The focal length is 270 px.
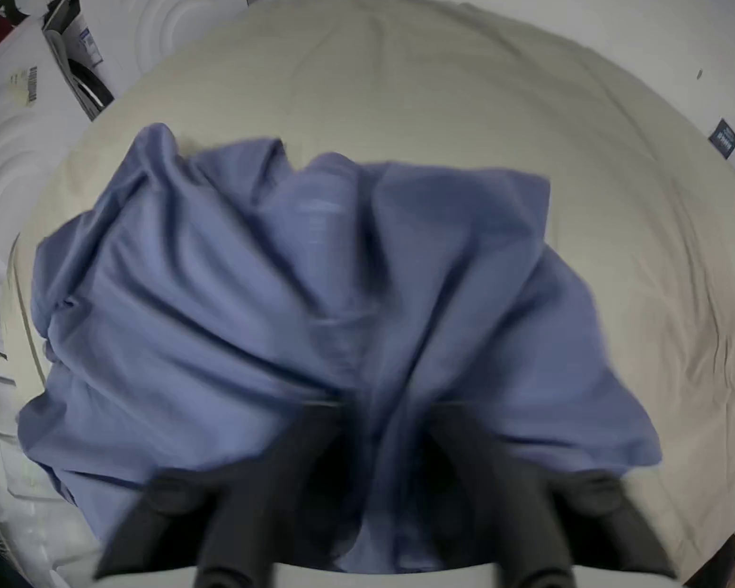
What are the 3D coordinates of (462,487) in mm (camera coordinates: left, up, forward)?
(-21, -47, 51)

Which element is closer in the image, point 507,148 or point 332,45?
point 507,148

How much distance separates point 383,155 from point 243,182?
0.09 m

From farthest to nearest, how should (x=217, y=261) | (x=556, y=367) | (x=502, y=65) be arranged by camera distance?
(x=502, y=65) > (x=217, y=261) > (x=556, y=367)

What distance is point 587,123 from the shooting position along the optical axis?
0.17 meters

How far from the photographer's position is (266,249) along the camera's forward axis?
0.444ft

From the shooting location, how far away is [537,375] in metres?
0.11

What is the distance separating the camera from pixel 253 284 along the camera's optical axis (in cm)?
12.5

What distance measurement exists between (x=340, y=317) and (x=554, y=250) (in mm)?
118

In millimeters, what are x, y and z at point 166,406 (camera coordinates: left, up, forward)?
(120, -70, 125)

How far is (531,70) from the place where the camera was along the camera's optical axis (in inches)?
7.90

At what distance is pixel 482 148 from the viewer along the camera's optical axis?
14.7 cm

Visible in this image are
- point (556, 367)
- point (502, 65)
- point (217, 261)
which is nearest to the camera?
point (556, 367)

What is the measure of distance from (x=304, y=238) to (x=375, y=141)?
8.1 cm

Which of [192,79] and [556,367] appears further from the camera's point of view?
[192,79]

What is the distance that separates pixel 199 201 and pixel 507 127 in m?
0.22

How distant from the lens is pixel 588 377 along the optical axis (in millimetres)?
104

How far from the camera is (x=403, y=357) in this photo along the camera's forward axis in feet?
0.34

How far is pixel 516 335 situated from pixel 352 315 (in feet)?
0.25

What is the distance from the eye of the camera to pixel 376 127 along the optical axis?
0.15 metres

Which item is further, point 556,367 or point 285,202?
point 285,202

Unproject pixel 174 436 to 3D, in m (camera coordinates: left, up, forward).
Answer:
(0.115, -0.087, 0.121)

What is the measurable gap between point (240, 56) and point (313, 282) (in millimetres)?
336
